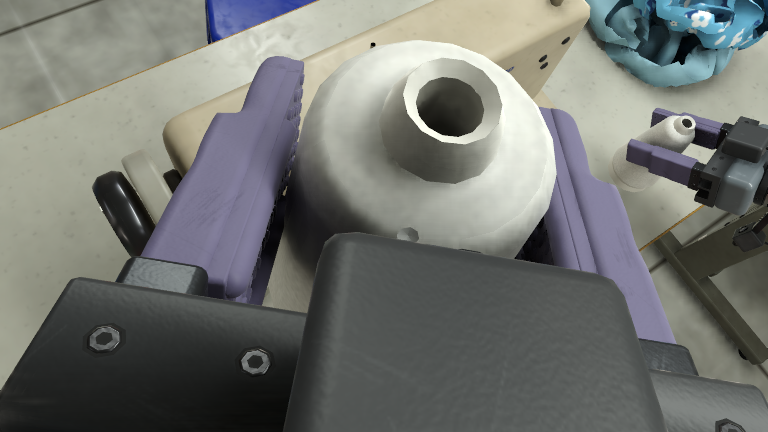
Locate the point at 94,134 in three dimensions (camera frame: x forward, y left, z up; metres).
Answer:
(0.697, 0.353, 0.099)

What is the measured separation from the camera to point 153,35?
1.644m

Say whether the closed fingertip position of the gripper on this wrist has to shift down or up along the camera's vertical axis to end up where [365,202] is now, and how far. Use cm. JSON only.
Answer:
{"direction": "down", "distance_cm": 2.2}

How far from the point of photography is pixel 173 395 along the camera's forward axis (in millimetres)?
64

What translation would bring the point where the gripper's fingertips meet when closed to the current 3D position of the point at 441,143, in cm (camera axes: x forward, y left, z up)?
(-6.4, -0.2, -1.2)

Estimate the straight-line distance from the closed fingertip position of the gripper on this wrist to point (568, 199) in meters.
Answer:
0.052

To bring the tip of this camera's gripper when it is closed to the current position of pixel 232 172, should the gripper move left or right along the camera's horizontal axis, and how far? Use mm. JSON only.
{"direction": "left", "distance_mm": 36}

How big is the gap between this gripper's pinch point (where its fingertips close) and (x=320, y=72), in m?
0.361

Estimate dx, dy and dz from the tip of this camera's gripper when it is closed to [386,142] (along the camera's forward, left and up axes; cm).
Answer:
(-5.7, 0.7, -1.1)

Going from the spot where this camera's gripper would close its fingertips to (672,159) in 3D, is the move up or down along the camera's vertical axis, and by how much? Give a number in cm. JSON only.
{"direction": "up", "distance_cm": 3.7}

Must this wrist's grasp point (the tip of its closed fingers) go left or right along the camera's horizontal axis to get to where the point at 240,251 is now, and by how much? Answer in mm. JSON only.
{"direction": "left", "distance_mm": 31}

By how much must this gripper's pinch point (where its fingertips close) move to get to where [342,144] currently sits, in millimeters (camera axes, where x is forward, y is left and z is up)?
(-55, 15, -12)

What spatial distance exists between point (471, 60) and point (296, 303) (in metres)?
0.077

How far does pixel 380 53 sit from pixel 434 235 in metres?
0.038

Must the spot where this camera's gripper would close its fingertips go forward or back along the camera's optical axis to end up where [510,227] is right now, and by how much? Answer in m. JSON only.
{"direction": "back", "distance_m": 0.055}

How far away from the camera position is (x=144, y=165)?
445 millimetres

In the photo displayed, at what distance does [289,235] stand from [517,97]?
0.194 ft

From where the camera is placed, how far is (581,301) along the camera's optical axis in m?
0.055

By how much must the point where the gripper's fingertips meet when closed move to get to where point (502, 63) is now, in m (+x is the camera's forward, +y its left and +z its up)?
(0.389, -0.106, 0.122)

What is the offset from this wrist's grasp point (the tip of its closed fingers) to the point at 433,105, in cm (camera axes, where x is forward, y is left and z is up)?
(-4.9, -0.2, -0.3)
